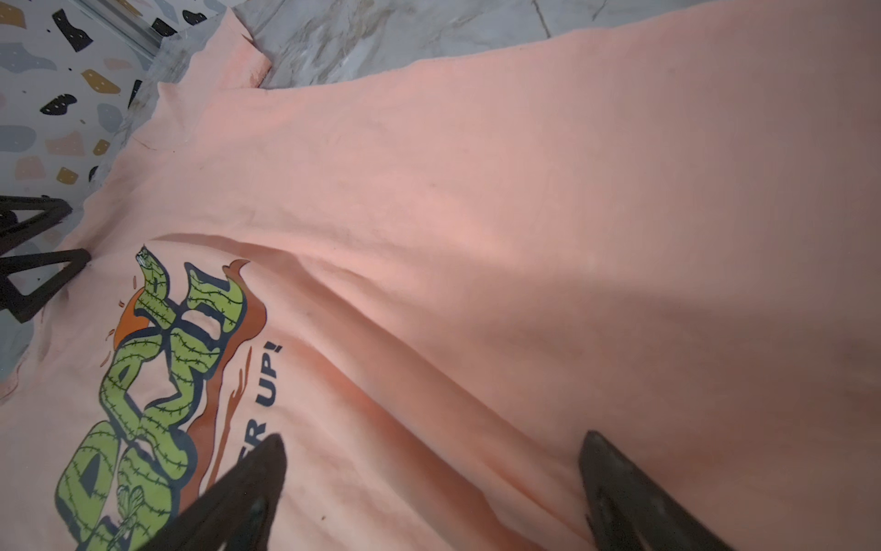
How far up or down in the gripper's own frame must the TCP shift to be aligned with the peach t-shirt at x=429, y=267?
Up: 2.5 centimetres.

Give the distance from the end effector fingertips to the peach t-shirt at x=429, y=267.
7.2 centimetres.

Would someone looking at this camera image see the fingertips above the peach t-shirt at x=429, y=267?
No.

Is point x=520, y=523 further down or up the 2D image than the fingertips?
Down.

